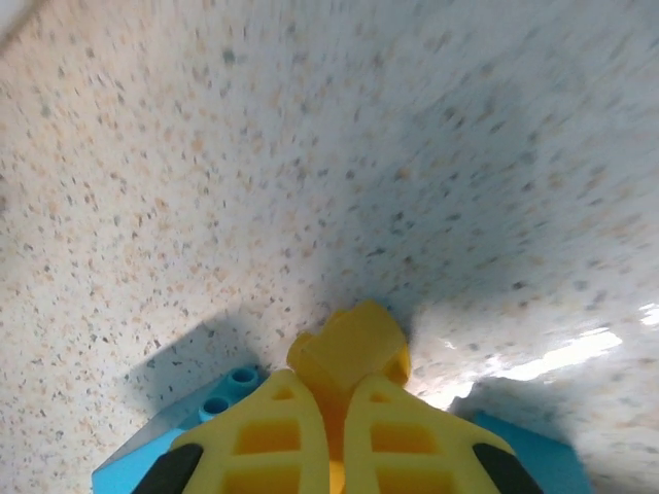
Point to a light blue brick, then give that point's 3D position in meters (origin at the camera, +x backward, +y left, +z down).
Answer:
(220, 395), at (-0.119, 0.033, 0.043)

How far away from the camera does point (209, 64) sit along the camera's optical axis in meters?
0.114

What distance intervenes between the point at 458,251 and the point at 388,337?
0.096 feet

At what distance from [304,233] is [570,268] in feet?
0.232

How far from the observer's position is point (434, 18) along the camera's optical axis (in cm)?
9.5

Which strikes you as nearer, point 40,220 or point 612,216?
point 612,216

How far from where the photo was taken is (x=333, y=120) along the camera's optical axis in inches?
4.24

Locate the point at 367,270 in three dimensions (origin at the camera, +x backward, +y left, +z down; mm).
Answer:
(-115, -10, 5)

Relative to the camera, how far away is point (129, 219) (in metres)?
0.136

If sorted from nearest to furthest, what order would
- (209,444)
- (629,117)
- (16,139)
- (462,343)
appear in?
(209,444)
(629,117)
(462,343)
(16,139)

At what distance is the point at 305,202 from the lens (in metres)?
0.116

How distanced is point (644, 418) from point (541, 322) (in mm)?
36

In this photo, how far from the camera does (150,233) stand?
0.441 feet

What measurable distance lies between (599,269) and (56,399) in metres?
0.207

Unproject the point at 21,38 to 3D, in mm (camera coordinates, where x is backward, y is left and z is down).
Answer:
(-130, 101, -69)

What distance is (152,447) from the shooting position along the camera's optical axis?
115 mm

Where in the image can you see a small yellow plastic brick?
(349, 349)

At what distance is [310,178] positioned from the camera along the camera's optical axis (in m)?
0.114

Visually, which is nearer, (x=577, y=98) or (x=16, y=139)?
(x=577, y=98)
